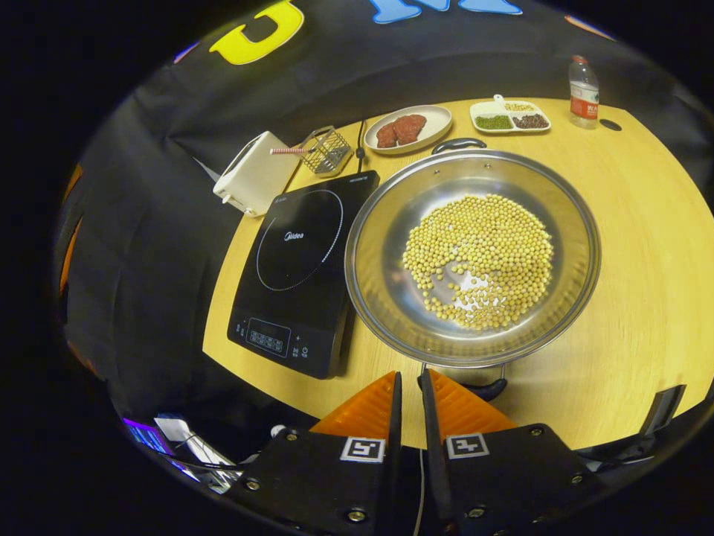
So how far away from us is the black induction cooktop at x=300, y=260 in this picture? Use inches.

Approximately 13.8 in.

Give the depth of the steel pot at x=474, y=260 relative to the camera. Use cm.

The camera is 25.1 cm from the steel pot at x=474, y=260.

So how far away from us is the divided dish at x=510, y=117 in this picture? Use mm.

I'd estimate 312 mm.

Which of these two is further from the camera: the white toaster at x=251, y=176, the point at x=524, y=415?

The white toaster at x=251, y=176, I'd say.

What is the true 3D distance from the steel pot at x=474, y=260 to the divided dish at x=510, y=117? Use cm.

Around 38.1 cm, point to point.

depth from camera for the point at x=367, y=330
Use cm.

The depth is 30.0 cm.

